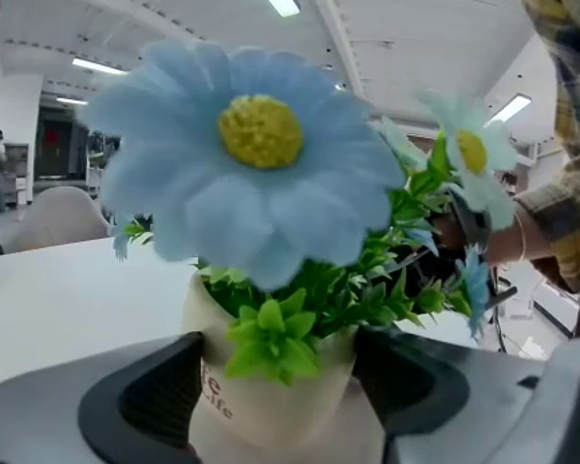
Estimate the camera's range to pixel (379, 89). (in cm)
Somewhere near 300.4 centimeters.

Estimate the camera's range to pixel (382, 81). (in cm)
Somewhere near 272.8 centimeters.

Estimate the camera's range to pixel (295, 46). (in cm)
Somewhere near 227.5 centimeters.

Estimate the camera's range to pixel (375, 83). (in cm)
Somewhere near 286.6 centimeters.

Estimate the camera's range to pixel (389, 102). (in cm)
Somewhere near 336.9 centimeters.

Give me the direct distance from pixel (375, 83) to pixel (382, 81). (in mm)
Estimated: 156 millimeters.

